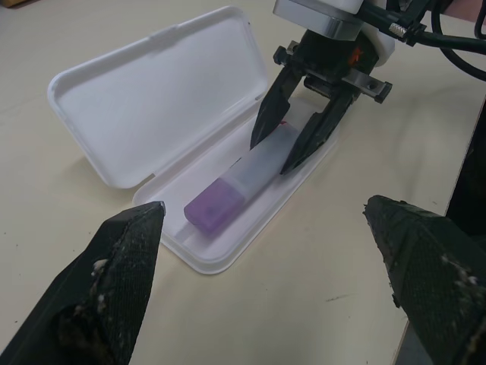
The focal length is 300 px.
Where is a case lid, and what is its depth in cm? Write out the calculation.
Location: (140, 106)
Opposite edges: (140, 40), (188, 154)
Span in pixels = sqrt((188 - 140)^2 + (154 - 40)^2) = 124 px
True span ≈ 9.1 cm
Distance = focal length * true span / span in pixels = 300 * 9.1 / 124 = 22.0 cm
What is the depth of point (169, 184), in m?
0.240
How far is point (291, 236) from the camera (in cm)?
21.9
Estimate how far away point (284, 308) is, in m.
0.186
